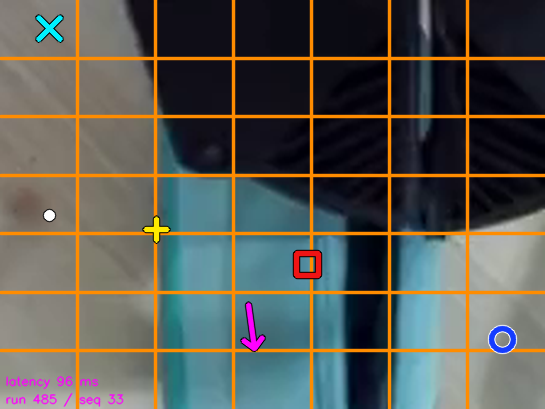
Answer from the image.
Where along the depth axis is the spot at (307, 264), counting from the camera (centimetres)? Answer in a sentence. I'd estimate 23.5 cm.
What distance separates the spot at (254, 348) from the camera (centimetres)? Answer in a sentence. The camera is 24.5 cm from the spot at (254, 348).
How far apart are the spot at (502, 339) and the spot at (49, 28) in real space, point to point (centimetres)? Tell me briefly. Roughly 19.8 cm.
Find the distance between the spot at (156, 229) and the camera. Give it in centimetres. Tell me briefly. Somewhere near 32.5 cm.
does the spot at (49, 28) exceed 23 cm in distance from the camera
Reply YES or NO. YES.
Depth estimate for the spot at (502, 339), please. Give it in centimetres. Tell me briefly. Close to 33.4 cm.
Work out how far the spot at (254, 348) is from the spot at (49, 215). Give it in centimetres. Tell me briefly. Around 10.9 cm, point to point.
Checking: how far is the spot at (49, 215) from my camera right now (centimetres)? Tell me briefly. Around 32.2 cm.
